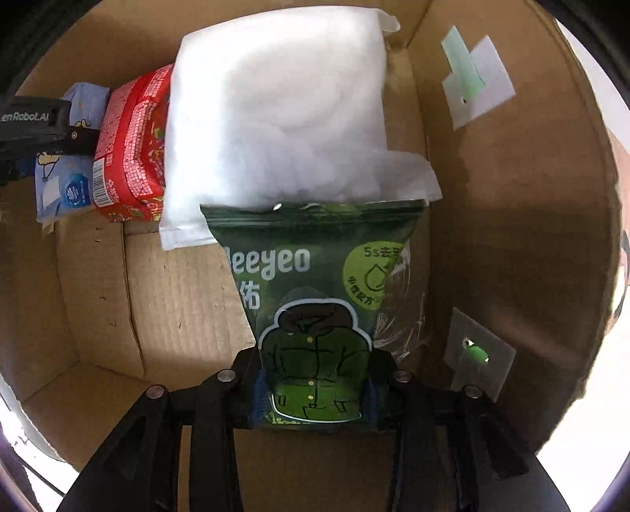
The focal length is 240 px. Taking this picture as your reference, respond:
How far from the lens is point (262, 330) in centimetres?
8.4

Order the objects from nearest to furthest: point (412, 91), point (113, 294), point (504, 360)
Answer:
point (504, 360) < point (412, 91) < point (113, 294)

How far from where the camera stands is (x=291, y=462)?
107 millimetres

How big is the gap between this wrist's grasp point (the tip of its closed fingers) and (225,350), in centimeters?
6.4

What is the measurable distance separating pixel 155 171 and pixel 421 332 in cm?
17.6

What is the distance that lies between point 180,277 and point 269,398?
88 millimetres

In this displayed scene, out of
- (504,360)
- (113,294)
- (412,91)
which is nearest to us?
(504,360)

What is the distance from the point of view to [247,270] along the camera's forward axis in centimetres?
8.0

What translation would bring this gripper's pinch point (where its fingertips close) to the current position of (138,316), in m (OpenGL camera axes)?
(-0.130, 0.000, -0.009)

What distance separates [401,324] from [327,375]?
0.065 metres

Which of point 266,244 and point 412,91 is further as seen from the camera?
point 412,91

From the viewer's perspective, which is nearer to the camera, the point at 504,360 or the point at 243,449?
the point at 504,360

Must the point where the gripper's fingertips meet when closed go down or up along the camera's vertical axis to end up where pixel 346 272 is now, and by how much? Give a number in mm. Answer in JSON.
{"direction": "up", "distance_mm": 34}

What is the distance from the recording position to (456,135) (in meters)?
0.093

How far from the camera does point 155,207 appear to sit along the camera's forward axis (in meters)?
0.112

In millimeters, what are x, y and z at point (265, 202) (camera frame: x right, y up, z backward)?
(-19, 24, -90)

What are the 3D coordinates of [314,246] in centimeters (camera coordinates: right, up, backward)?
(-0.1, 0.6, -7.8)

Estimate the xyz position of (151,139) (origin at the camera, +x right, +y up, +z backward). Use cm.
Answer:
(-8.6, 6.6, -9.3)

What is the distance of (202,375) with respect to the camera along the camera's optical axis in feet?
0.490

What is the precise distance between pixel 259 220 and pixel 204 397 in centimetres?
6.2

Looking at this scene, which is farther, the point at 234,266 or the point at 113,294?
the point at 113,294

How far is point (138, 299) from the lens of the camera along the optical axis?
135 mm

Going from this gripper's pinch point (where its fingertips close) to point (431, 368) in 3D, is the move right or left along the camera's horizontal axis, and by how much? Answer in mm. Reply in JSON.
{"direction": "right", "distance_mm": 71}

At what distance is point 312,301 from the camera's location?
81mm

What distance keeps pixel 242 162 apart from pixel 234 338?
0.103m

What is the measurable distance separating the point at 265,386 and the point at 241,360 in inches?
0.56

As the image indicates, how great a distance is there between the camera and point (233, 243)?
0.079m
